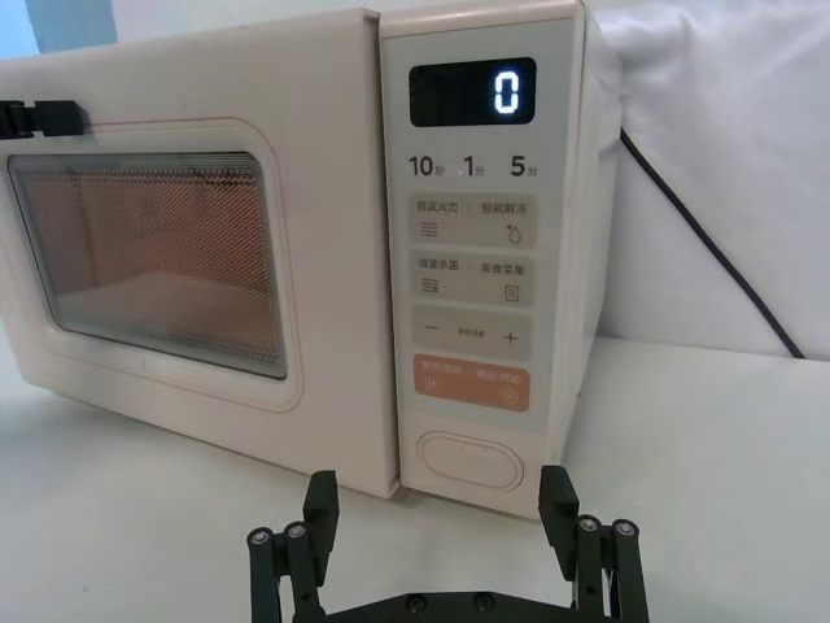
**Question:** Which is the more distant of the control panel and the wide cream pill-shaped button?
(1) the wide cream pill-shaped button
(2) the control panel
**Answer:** (1) the wide cream pill-shaped button

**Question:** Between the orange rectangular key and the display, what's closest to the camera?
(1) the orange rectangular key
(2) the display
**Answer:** (2) the display

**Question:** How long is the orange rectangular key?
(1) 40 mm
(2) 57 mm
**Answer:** (2) 57 mm

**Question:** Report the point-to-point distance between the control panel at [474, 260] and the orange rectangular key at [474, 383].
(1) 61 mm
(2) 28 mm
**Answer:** (1) 61 mm

